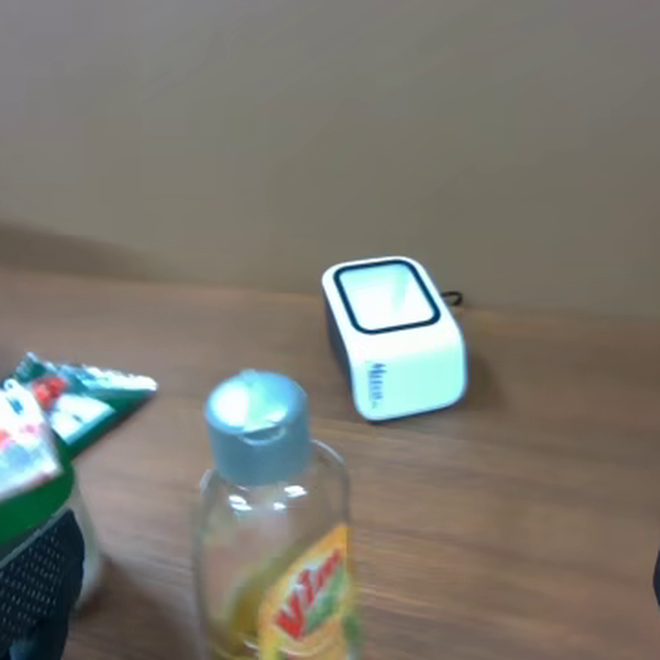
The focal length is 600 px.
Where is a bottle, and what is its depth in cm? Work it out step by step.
Pixel: (275, 574)
Endpoints: (194, 520), (346, 512)
Apparent span = √((346 - 194)² + (520 - 512)²) = 152 px
Actual span ≈ 5.1 cm
Depth = focal length · actual span / apparent span = 600 · 5.1 / 152 = 20.1 cm
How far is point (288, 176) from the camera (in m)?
0.630
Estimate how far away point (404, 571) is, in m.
0.323
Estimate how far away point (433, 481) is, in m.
0.390
